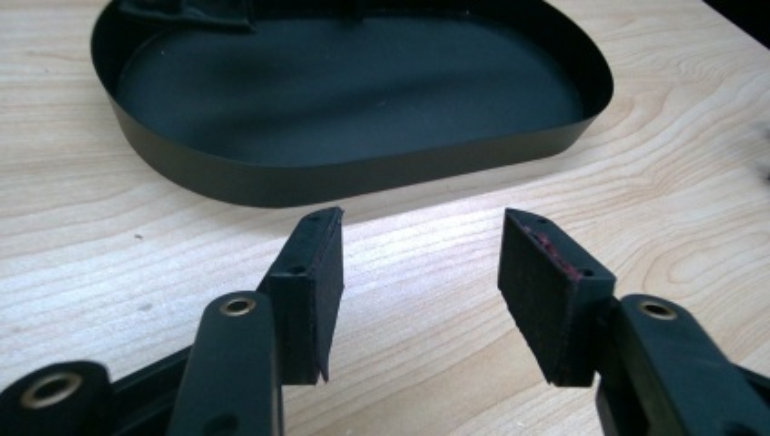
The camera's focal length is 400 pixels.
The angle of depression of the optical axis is 54 degrees.
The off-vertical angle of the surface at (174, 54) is 89 degrees.
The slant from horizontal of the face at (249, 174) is 88 degrees.
